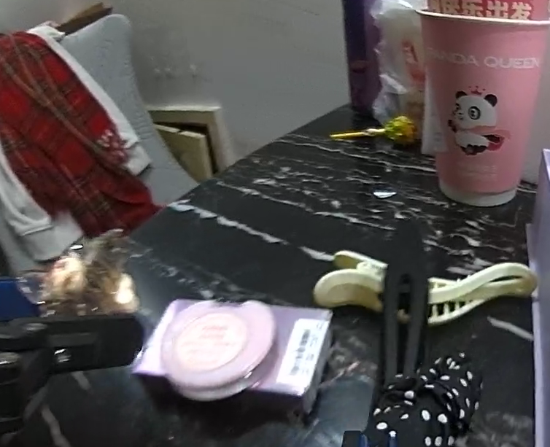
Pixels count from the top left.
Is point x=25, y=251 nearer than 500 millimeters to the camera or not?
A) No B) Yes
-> A
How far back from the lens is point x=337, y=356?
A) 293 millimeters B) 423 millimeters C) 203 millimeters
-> C
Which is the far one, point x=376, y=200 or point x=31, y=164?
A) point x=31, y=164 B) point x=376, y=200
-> A
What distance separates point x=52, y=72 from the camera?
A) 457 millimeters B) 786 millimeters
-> B
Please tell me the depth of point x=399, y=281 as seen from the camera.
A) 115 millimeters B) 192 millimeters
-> B
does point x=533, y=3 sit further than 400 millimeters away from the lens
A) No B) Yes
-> A
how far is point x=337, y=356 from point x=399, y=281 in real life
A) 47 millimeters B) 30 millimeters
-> A
